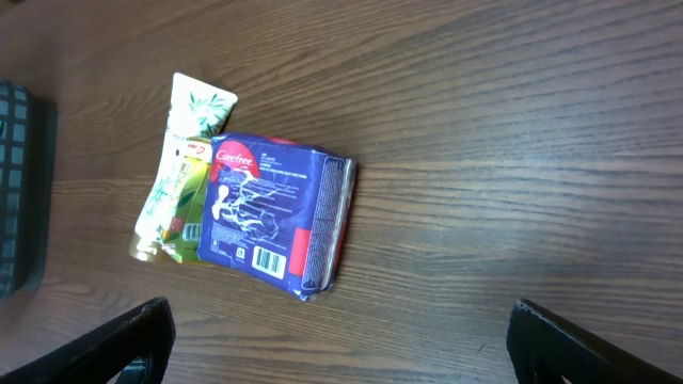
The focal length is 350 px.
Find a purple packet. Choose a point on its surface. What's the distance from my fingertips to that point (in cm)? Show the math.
Where the fingertips would meet: pixel (337, 317), depth ≈ 9.5 cm
Purple packet: pixel (281, 181), depth ≈ 28.3 cm
Ahead = object depth - fingertip depth = 28.3 - 9.5 = 18.8 cm
Right of the fingertips ≈ -4.6 cm
Down from the fingertips ≈ -4.2 cm
Distance = √(ahead² + right² + down²) = √(18.8² + (-4.6)² + (-4.2)²) = 19.8 cm
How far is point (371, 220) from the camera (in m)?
0.304
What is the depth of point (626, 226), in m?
0.220
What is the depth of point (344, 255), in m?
0.315
